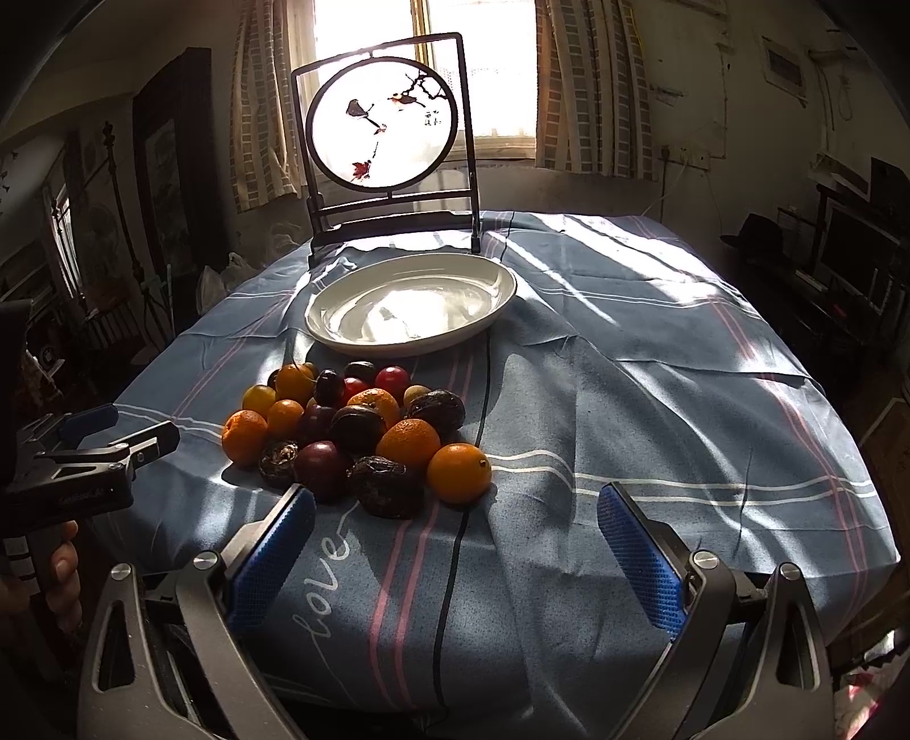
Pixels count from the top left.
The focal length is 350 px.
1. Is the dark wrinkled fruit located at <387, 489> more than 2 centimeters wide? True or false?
true
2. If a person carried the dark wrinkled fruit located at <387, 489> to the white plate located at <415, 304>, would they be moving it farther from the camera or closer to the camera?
farther
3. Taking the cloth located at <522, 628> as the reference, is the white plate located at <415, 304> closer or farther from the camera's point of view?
farther
